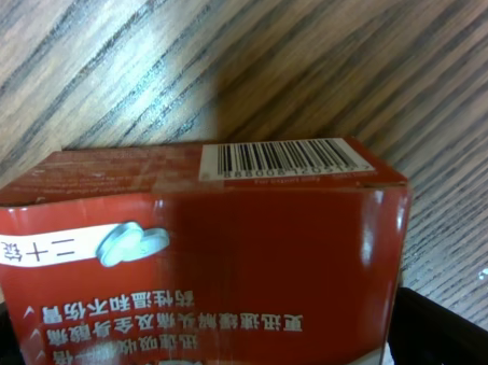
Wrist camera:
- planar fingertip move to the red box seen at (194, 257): Left by 0.3 cm and up by 3.4 cm.
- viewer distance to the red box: 5.9 cm.
